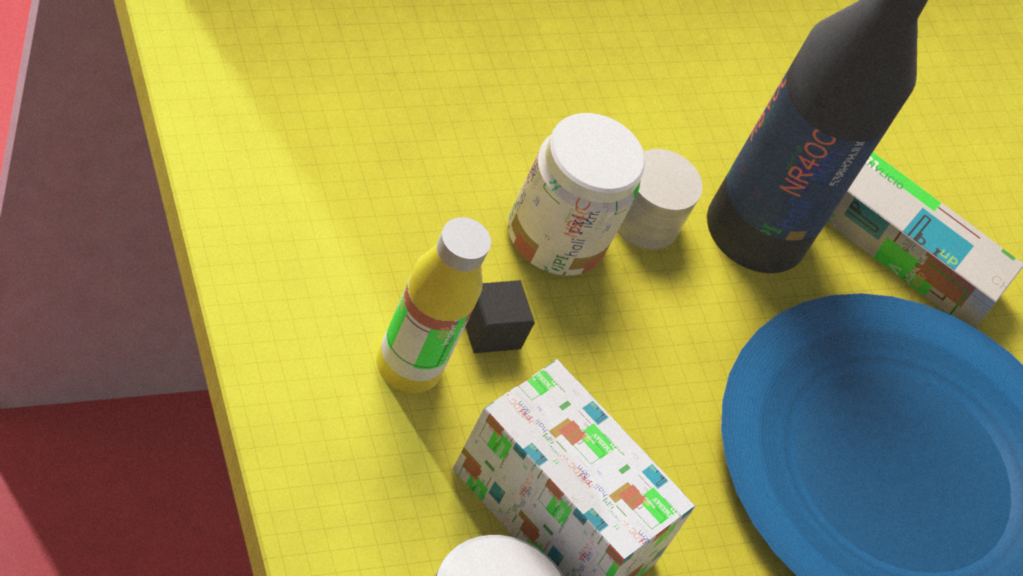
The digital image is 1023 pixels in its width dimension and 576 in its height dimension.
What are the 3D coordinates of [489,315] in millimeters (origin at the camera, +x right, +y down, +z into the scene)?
(-14, 18, 1479)

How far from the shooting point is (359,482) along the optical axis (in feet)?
4.661

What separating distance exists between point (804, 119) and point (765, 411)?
0.636ft

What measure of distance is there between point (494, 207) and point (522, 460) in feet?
0.816

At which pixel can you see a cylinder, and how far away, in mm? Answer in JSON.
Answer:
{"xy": [661, 200], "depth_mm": 1558}

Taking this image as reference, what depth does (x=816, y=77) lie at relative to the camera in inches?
57.84

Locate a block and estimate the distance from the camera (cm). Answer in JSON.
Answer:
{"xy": [500, 318], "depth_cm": 148.0}

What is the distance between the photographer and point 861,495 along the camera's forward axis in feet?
4.983

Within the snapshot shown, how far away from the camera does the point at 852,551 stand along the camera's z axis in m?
1.488

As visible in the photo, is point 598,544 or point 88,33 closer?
point 598,544

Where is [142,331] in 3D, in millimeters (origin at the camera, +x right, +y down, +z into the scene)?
(-359, 42, 2257)

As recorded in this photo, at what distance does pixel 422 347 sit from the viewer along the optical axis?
1.428m

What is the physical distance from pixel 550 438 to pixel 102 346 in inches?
38.10

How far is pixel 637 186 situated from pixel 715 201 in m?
0.112

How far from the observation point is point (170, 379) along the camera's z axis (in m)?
2.347

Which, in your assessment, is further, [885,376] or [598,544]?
[885,376]

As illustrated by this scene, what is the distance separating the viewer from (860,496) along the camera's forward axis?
4.980ft

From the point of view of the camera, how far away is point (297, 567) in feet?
4.512

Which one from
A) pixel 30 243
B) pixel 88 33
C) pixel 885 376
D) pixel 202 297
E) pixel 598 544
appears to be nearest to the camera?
pixel 598 544
